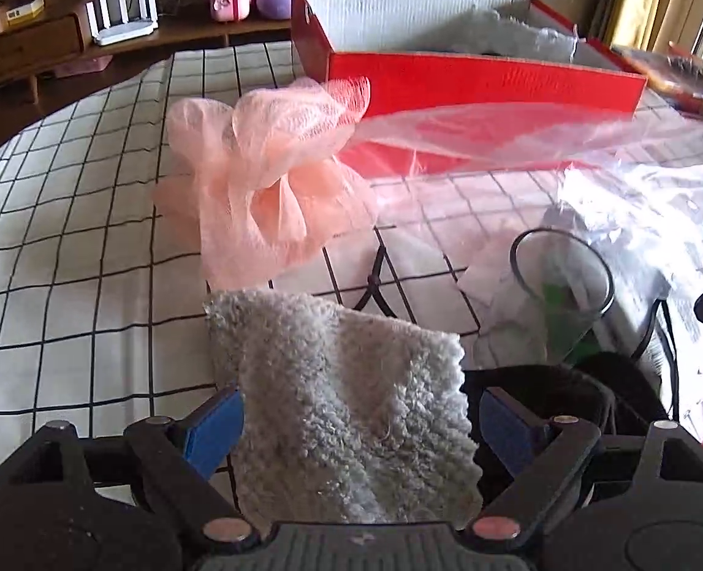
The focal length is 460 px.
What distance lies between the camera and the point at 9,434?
196 millimetres

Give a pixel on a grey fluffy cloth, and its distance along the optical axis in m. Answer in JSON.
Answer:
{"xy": [349, 403], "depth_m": 0.192}

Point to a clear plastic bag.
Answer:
(581, 139)

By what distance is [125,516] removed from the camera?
0.06 metres

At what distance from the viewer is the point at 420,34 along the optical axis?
0.45 m

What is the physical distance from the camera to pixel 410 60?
10.35 inches

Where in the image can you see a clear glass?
[558, 294]

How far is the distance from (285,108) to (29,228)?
237 mm

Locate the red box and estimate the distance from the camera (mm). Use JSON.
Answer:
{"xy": [490, 79], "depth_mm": 285}

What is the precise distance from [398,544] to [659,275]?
0.791 feet

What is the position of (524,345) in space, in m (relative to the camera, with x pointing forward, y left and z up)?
(0.229, -0.092, -0.032)

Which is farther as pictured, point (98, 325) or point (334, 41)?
point (334, 41)

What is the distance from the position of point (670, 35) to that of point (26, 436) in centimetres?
212.3

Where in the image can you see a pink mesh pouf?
(269,182)

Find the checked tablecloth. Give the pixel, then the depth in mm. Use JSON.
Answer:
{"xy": [30, 276], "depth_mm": 266}

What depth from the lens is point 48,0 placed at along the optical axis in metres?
1.15

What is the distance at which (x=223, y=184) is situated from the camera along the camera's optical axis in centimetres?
21.8

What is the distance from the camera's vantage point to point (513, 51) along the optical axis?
0.40m

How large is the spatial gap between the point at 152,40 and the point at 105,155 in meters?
1.35

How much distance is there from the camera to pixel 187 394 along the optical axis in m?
0.23

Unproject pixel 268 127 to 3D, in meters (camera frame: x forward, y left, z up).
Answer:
(0.218, 0.042, 0.079)

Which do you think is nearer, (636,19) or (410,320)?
(410,320)

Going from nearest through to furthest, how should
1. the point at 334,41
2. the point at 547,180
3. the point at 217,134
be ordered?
the point at 217,134 < the point at 547,180 < the point at 334,41
